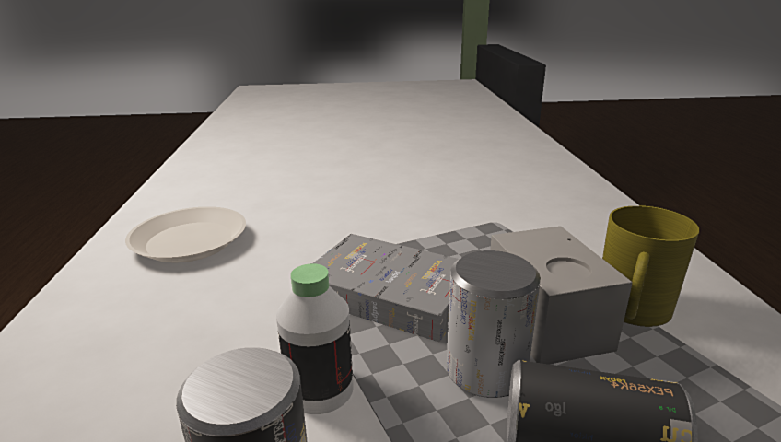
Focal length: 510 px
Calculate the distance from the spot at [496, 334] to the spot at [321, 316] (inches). Around 5.5 inches
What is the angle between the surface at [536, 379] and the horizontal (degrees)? Around 11°
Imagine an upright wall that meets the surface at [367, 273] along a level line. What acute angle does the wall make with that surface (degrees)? Around 90°
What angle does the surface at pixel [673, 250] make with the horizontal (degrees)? Around 89°
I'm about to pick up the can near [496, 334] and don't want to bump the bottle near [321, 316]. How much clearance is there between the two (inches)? Around 3.4 inches
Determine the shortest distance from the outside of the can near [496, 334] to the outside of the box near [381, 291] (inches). Around 0.8 inches
